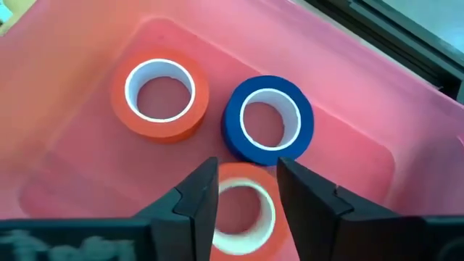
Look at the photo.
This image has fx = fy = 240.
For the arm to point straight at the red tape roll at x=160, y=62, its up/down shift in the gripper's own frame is 0.043 metres up.
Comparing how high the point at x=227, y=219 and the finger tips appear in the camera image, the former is lower.
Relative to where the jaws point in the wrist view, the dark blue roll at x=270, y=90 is 0.024 metres up.
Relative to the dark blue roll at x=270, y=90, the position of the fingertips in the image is lower.
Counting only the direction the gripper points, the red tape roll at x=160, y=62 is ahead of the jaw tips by 0.068 metres.
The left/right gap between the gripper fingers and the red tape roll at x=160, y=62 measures 0.058 metres to the left.
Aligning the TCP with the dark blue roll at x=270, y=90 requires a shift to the right.
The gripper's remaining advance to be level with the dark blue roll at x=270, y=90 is 0.070 metres.
